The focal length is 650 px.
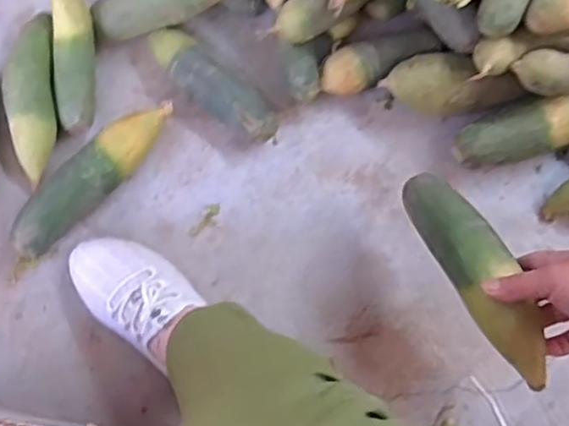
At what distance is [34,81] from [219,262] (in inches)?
11.97

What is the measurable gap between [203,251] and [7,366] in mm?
249

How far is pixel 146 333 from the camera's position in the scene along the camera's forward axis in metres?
0.63

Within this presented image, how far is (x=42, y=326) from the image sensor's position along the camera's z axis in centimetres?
71.8

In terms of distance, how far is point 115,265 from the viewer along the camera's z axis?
68.9 cm

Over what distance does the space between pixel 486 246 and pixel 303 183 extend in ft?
0.80

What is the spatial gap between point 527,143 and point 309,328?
1.056ft

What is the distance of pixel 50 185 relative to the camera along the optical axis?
0.70 m

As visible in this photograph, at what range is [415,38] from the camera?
78.1 cm

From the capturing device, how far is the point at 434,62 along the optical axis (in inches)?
29.27

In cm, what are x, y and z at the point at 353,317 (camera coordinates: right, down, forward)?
(7.2, 11.1, 73.5)

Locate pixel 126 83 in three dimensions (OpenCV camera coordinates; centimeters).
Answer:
(-20.0, -16.4, 79.6)

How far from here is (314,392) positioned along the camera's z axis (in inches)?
12.55

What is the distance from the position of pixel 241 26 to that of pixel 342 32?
0.13 m

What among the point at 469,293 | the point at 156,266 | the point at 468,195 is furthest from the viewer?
the point at 468,195

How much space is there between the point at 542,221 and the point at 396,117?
199mm

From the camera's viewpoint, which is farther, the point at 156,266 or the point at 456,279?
the point at 156,266

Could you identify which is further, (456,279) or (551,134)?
(551,134)

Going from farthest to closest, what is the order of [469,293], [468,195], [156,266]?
[468,195] → [156,266] → [469,293]

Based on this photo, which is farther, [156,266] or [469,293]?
[156,266]

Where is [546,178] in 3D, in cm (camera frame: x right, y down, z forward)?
(30.4, -4.3, 79.3)

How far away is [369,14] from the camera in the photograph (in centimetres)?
81.5

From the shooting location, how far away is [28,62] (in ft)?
2.41
